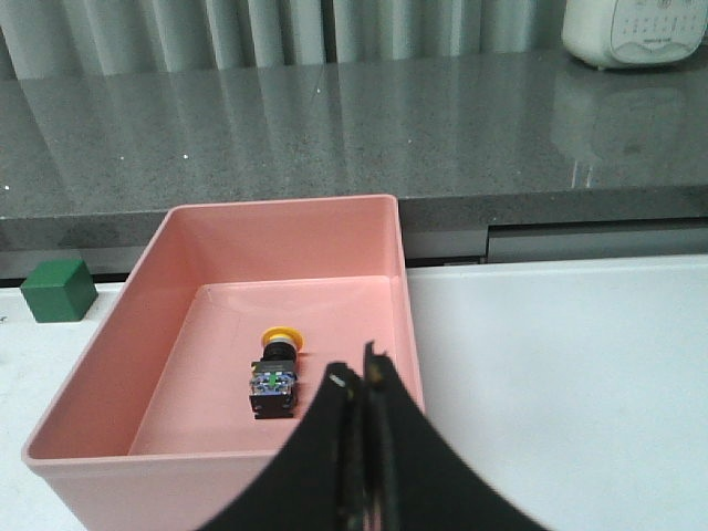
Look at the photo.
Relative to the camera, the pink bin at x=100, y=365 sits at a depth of 408 mm.
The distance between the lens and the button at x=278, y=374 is 460 mm.
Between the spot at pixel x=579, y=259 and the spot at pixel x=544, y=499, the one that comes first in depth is the spot at pixel x=544, y=499.
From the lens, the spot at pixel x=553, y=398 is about 463 mm away.
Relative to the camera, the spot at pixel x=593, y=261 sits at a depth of 624 mm.
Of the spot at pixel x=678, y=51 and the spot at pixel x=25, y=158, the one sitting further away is the spot at pixel x=678, y=51.
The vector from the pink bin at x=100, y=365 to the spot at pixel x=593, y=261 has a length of 516 mm.
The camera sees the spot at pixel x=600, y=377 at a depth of 479 mm.
